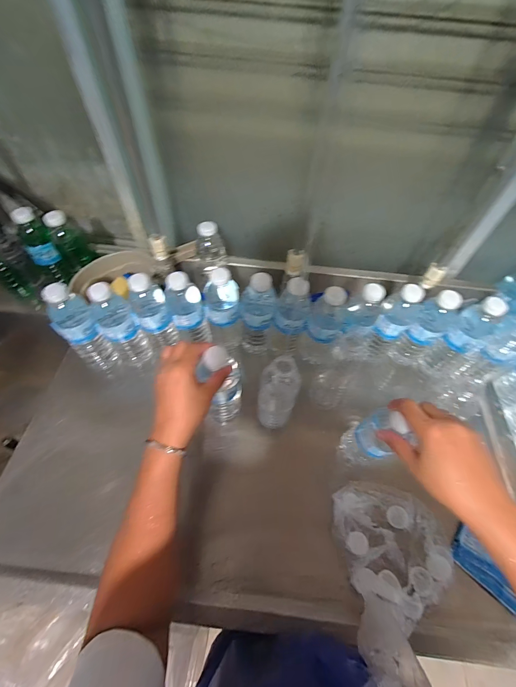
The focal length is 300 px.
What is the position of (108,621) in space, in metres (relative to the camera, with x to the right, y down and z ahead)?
(-0.151, 0.282, 0.305)

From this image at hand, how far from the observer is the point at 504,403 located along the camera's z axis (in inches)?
23.37

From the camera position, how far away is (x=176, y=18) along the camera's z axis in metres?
0.586

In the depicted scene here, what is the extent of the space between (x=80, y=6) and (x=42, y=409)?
2.148ft

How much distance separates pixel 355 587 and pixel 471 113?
919mm

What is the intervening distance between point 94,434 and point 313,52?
2.813 feet

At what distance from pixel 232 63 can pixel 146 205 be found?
344 millimetres

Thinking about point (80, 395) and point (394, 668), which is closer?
point (394, 668)

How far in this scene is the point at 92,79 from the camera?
0.501 m

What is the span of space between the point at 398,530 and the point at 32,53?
993 mm

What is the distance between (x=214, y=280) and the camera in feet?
1.639

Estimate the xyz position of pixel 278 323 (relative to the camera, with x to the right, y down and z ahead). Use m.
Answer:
(0.037, -0.037, 0.547)

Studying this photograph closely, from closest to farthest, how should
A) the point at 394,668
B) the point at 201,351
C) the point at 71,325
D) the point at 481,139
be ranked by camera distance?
the point at 394,668 → the point at 201,351 → the point at 71,325 → the point at 481,139

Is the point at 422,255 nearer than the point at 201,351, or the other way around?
the point at 201,351

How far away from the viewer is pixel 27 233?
0.580 metres

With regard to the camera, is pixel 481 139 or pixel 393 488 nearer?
pixel 393 488

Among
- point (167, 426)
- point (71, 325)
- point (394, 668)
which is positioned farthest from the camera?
point (71, 325)

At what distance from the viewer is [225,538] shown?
0.567 metres

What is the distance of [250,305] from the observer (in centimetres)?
52.6

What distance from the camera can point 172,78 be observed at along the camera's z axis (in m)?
0.655

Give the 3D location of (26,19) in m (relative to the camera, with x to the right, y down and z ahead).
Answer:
(-0.363, -0.508, 0.472)

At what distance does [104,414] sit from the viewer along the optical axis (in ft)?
1.984

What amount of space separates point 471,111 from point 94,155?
2.617 ft
